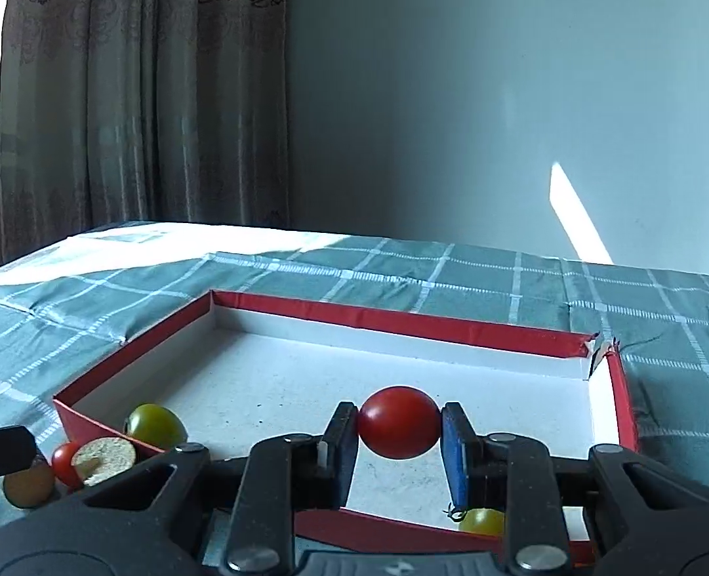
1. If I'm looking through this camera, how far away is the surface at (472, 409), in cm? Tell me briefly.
Depth: 29.5 centimeters.
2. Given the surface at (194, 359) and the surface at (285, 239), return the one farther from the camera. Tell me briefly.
The surface at (285, 239) sits farther back.
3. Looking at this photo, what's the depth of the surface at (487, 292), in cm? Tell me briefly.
I'd estimate 47.9 centimeters.
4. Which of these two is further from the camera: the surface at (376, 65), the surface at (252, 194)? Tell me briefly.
The surface at (252, 194) sits farther back.
